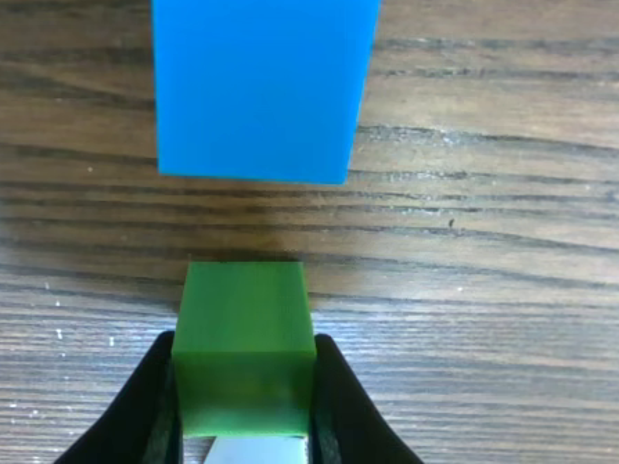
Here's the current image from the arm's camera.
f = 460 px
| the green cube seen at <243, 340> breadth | 0.025 metres |
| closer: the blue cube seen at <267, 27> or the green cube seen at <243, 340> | the blue cube |
